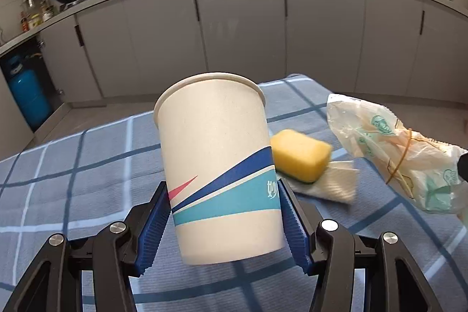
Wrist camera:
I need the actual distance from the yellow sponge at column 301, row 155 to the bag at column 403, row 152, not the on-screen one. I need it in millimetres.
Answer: 108 millimeters or so.
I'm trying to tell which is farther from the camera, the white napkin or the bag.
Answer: My answer is the white napkin.
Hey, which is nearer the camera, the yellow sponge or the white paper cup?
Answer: Should be the white paper cup.
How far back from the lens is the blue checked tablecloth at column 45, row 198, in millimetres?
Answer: It's roughly 258 millimeters from the lens.
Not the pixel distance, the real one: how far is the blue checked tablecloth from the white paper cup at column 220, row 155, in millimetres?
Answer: My estimate is 341 millimeters.
